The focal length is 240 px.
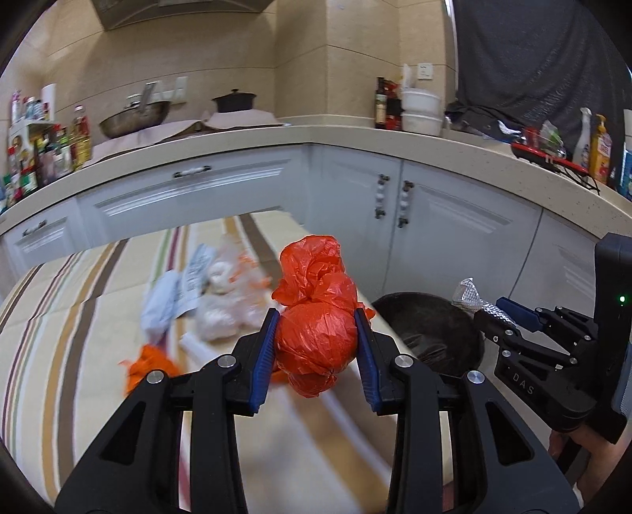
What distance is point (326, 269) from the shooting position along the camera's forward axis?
0.136m

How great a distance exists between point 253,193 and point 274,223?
0.363 m

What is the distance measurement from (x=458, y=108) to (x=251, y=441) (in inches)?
44.68

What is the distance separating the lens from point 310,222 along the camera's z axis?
95.7 centimetres

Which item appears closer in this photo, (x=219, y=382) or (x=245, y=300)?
(x=219, y=382)

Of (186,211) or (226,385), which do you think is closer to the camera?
(226,385)

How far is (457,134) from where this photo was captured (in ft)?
2.642

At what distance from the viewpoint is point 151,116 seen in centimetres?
60.5

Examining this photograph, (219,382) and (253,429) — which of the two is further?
(253,429)

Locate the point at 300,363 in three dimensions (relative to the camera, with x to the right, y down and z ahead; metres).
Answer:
(-0.007, 0.045, 0.095)

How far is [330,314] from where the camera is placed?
0.342ft

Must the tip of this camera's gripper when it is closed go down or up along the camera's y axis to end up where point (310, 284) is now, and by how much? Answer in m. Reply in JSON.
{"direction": "up", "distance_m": 0.019}

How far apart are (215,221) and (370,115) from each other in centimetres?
86.0

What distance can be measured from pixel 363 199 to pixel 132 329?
626 millimetres

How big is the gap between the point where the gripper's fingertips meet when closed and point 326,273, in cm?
2.6

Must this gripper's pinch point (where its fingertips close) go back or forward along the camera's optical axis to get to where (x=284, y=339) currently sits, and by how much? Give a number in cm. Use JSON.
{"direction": "back", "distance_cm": 3.0}

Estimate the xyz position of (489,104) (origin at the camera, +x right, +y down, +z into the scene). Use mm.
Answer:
(715, -624, 673)

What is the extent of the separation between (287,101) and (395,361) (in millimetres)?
1274

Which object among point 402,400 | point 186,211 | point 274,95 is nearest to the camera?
point 402,400

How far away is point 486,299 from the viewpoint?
1.399 ft

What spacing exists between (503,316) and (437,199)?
1.216 feet

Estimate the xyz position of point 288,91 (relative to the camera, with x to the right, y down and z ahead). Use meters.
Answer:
(-0.140, -0.809, 1.006)

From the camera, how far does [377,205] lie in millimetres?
596

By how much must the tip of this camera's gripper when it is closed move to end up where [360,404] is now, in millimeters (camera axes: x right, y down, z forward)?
(34, 80, 31)

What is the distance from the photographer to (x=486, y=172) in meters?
0.335

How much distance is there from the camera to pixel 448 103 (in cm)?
81.5

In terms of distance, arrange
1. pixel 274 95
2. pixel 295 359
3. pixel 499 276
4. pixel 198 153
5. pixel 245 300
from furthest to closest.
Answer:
1. pixel 274 95
2. pixel 198 153
3. pixel 499 276
4. pixel 245 300
5. pixel 295 359
